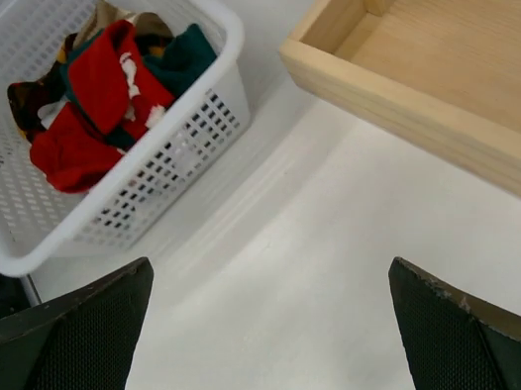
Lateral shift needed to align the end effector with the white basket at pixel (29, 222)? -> 217 mm to the left
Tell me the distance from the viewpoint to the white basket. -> approximately 340 mm
